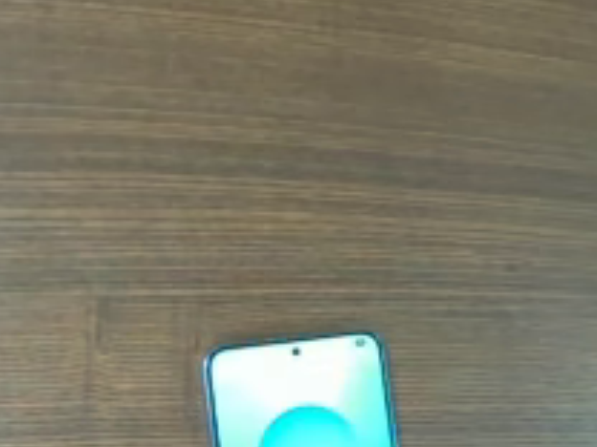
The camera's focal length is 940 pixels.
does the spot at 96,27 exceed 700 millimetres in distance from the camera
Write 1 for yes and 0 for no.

0

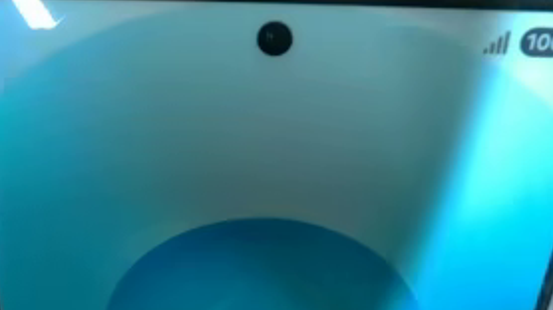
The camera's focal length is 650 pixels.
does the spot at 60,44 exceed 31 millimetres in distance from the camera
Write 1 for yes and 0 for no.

1

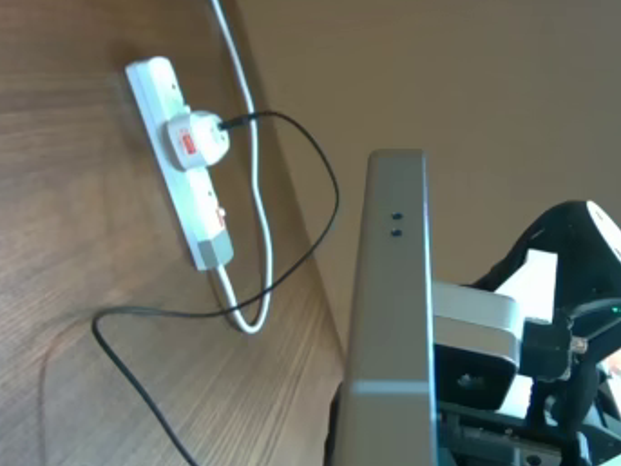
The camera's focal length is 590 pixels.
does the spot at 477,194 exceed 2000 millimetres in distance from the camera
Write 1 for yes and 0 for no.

0

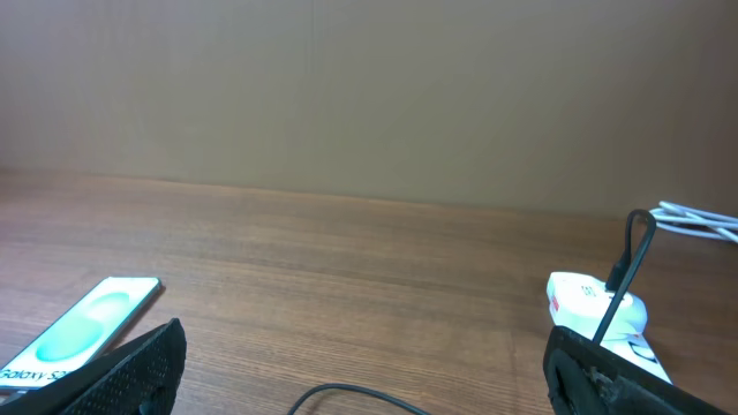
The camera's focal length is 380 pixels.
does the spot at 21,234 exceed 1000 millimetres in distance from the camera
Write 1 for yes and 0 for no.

0

